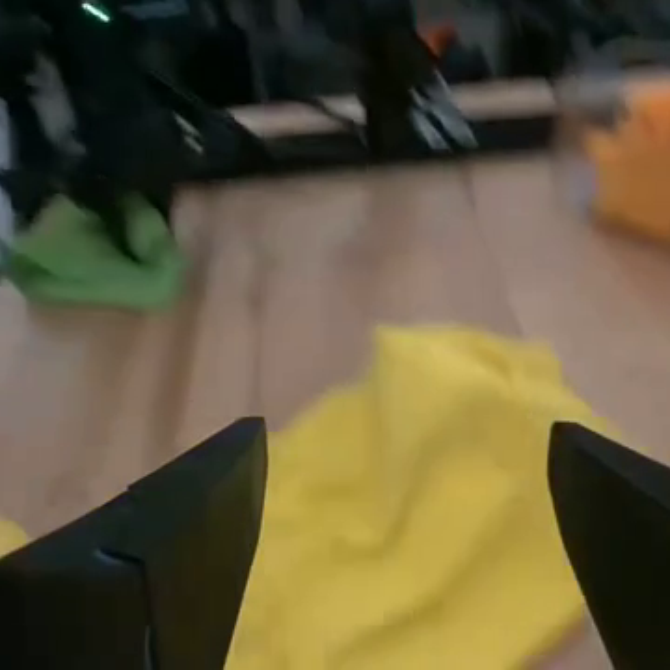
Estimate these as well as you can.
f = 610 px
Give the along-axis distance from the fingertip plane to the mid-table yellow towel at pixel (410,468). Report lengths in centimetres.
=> Around 15.4 cm.
